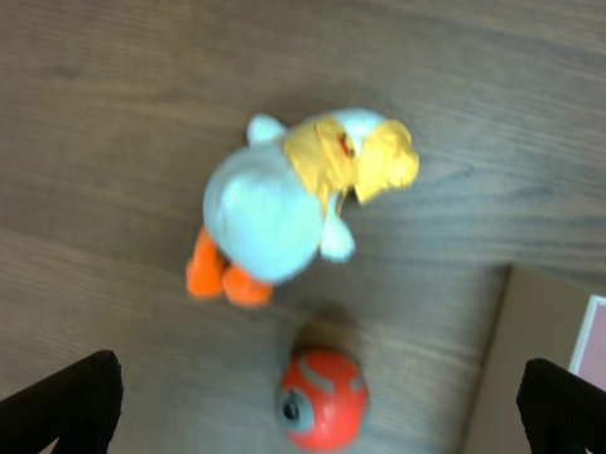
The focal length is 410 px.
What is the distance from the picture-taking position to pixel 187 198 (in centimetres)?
28.8

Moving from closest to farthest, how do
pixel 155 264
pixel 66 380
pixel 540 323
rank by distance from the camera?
pixel 66 380
pixel 540 323
pixel 155 264

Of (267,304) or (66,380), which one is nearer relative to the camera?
(66,380)

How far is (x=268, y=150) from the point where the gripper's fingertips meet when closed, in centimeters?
14.9

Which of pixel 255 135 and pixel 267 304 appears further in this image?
pixel 267 304

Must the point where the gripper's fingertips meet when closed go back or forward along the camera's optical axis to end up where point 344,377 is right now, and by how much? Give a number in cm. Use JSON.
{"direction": "forward", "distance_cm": 14.7}

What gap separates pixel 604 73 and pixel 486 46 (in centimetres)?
7.7

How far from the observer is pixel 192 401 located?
298 mm

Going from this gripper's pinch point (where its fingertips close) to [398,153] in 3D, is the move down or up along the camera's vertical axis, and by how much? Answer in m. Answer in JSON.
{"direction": "up", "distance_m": 0.076}

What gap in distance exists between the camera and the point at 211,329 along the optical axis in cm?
29.3

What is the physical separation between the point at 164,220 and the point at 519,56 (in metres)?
0.261

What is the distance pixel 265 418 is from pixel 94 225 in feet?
0.602

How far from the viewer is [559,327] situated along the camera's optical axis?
0.194 meters

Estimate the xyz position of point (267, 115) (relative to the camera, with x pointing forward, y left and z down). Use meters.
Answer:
(0.278, 0.024, -0.075)

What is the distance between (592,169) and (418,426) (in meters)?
0.210

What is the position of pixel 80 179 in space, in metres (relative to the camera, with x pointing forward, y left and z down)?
(0.295, 0.156, -0.033)

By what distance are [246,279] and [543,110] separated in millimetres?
220

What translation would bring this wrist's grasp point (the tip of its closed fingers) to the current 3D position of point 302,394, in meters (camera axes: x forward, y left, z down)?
(0.142, 0.004, 0.063)

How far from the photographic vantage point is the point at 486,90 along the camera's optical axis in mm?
261

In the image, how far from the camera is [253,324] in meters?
0.289

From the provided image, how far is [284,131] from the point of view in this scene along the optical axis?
25.5cm

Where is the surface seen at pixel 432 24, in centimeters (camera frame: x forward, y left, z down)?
(26.2, -8.5, -13.2)

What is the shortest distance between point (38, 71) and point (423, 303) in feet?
1.021

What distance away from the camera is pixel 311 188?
216 mm

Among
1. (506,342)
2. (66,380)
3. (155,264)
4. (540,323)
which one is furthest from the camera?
(155,264)

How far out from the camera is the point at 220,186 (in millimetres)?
201

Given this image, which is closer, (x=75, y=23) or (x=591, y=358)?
(x=591, y=358)
